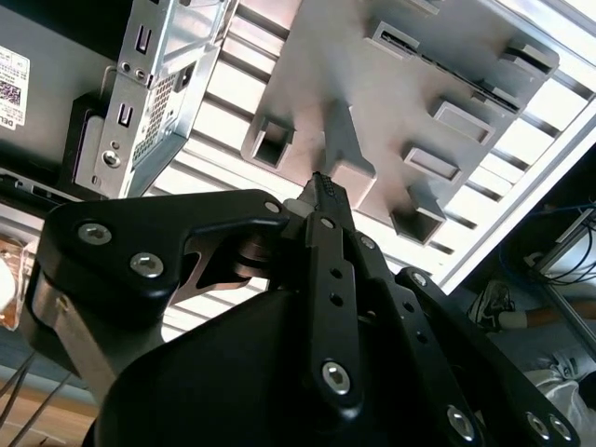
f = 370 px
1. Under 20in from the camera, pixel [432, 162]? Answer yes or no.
yes
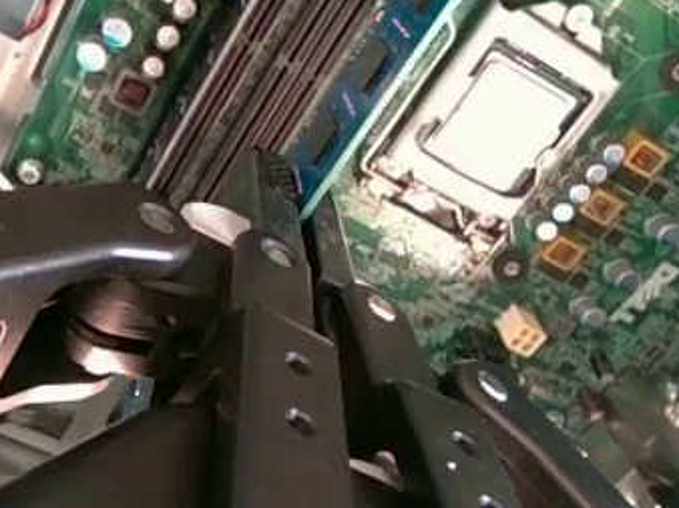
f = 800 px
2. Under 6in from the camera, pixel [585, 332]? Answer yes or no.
no
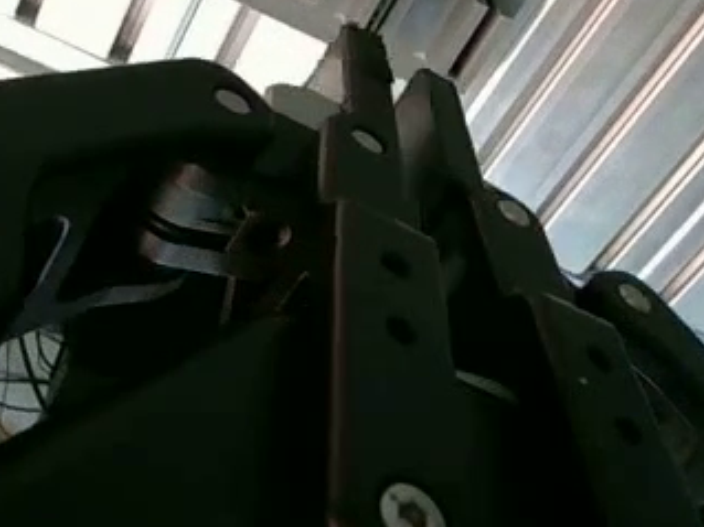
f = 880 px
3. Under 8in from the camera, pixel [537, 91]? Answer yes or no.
no
